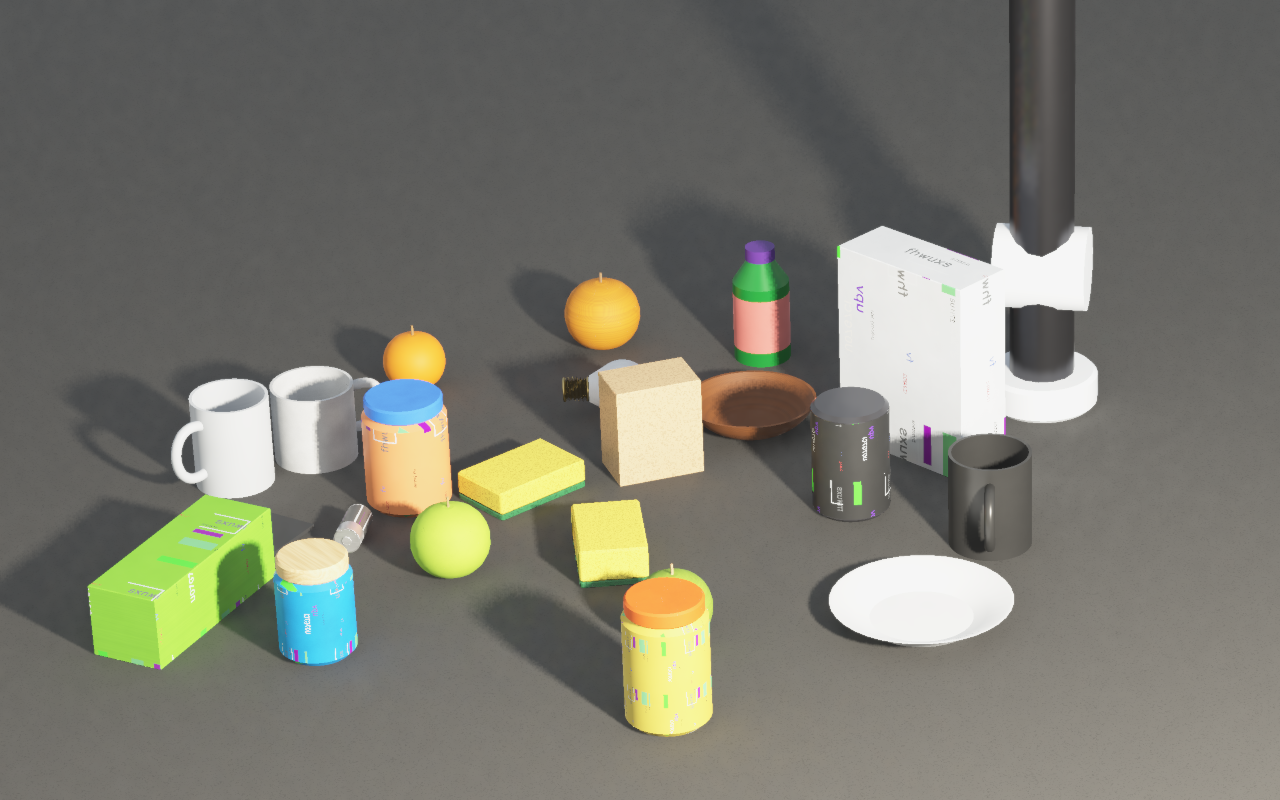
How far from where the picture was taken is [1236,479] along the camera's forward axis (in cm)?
422.6

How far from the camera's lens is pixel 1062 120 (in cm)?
423.3

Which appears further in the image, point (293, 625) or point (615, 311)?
point (615, 311)

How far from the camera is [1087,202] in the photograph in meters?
4.827

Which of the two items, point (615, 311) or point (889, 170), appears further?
point (889, 170)

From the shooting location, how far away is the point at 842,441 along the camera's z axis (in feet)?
13.569

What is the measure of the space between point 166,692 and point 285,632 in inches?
4.66

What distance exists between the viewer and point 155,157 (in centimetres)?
504.1

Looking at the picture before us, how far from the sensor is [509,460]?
13.963 feet

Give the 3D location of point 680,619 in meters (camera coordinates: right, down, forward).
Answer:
(0.035, 0.187, 3.781)

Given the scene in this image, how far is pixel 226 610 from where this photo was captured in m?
4.055

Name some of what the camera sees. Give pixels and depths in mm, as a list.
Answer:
- can (850, 454): 4141 mm

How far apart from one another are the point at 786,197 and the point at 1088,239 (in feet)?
2.063

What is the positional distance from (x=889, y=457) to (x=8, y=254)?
113.8 cm

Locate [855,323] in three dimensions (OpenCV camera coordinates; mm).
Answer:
(208, -74, 4272)

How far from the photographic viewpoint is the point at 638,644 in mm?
3794

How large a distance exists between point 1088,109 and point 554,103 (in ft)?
2.021

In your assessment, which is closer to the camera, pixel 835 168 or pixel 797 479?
pixel 797 479
